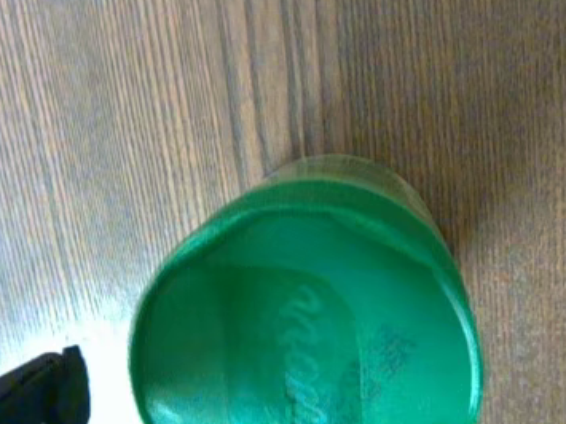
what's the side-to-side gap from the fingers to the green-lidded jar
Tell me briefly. Roughly 0.3 cm left.
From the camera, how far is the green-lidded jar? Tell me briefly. Approximately 9.5 cm.
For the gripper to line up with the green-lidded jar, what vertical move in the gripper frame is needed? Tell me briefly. Moving 0.5 cm up aligns it.
